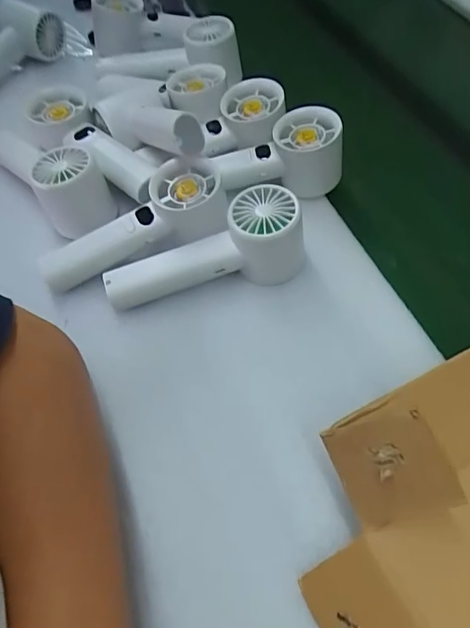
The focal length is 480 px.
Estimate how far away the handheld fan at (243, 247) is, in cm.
36.9
